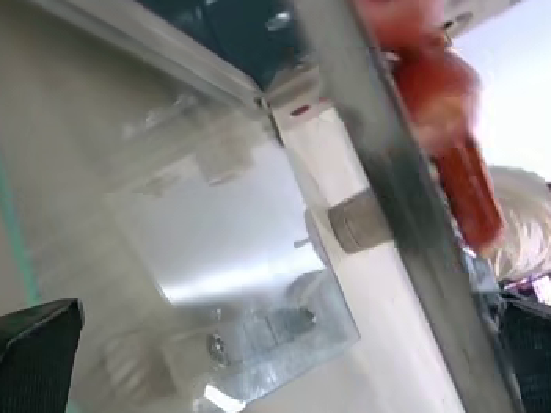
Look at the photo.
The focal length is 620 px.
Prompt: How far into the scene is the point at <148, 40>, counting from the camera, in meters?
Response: 0.263 m

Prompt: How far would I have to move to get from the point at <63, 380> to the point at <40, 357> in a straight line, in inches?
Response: 0.5 in

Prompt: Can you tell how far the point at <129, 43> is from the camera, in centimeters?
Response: 25.3 cm

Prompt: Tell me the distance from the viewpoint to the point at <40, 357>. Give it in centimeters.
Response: 8.0 cm

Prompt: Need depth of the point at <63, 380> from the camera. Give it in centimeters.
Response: 9.1 cm

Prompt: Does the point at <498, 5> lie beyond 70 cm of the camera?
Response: no

